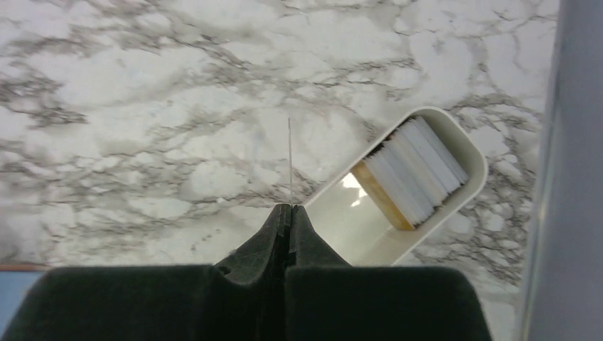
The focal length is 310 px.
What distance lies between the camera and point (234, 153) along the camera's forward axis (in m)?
0.37

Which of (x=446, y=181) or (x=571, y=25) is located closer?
(x=446, y=181)

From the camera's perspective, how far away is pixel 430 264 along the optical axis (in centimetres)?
36.8

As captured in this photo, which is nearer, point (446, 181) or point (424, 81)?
point (446, 181)

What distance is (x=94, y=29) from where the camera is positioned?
0.38 m

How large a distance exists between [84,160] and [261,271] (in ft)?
1.29

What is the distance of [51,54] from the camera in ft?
1.23

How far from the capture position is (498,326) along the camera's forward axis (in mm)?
366

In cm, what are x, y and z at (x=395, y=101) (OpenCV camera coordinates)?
(11.2, -8.6, 37.5)

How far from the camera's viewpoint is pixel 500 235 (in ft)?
1.21

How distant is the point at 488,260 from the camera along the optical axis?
0.37m

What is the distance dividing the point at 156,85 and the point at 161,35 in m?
0.06

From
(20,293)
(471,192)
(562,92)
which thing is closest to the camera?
(471,192)

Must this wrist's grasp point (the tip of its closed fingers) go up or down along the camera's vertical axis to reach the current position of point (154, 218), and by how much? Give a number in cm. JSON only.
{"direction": "down", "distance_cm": 3.6}

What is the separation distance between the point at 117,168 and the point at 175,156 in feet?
0.23

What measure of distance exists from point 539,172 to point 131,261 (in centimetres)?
50.6

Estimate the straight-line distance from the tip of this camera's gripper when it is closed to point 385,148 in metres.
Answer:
0.20

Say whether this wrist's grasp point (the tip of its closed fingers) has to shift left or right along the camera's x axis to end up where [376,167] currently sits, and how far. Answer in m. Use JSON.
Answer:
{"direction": "right", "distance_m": 0.081}

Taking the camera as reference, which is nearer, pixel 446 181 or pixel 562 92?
pixel 446 181

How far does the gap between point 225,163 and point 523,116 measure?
0.37 m

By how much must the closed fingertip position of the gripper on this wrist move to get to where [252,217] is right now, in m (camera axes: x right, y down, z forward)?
(-0.055, 0.034, 0.220)

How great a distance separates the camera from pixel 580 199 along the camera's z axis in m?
0.35

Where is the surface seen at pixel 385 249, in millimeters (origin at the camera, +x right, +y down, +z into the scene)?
(92, 86, 345)

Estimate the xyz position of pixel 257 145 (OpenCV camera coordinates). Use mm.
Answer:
(-55, -33, 372)

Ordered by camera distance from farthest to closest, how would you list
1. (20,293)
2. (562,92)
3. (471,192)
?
1. (562,92)
2. (20,293)
3. (471,192)

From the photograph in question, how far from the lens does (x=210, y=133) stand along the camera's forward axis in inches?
14.65

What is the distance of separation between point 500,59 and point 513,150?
11.4 cm
